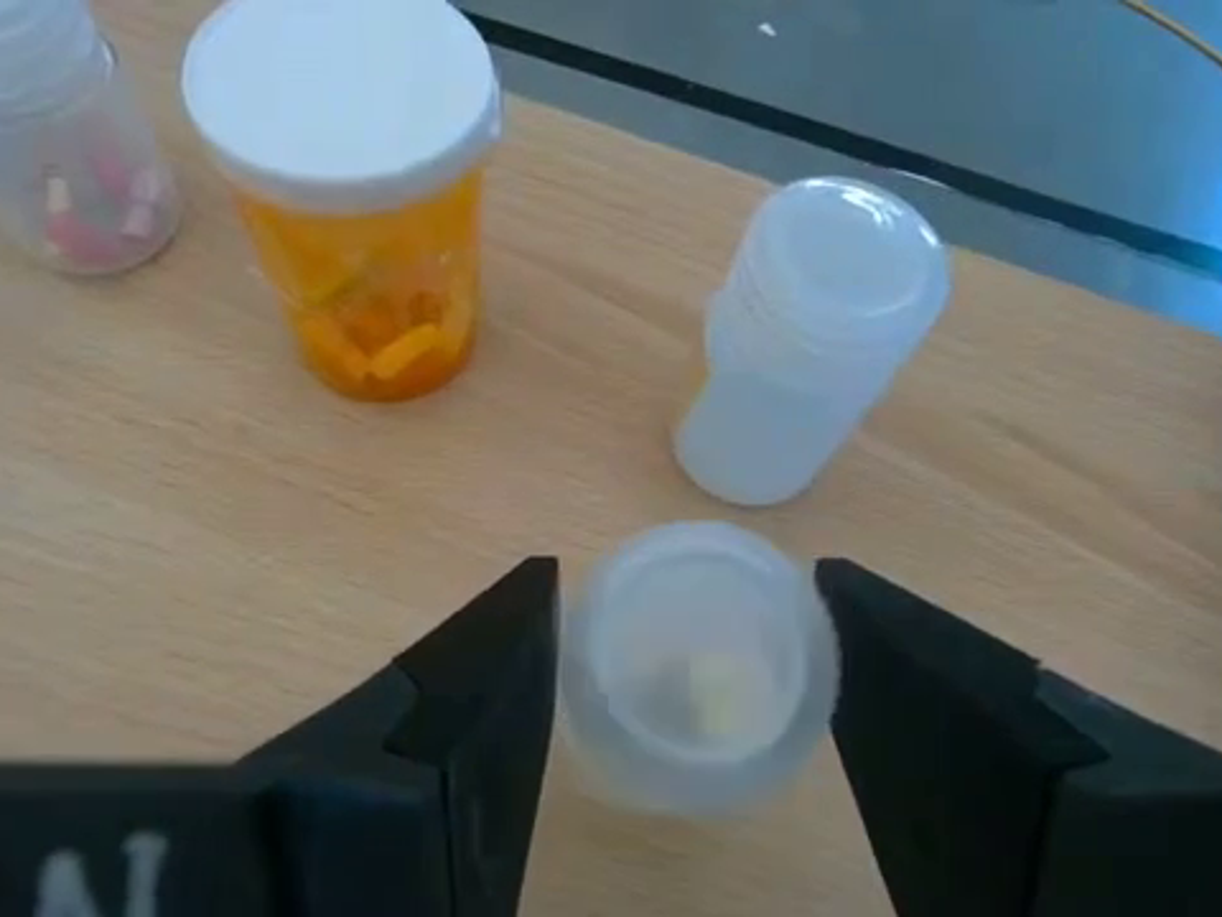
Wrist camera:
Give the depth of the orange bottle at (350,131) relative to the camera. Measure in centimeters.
roughly 11.7 cm

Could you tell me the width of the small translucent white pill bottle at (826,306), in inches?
roughly 1.3 in

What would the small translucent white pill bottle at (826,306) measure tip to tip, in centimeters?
roughly 6.4 cm

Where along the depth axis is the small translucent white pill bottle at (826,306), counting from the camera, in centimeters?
roughly 12.6 cm

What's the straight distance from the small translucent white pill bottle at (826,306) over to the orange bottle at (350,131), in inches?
roughly 2.9 in

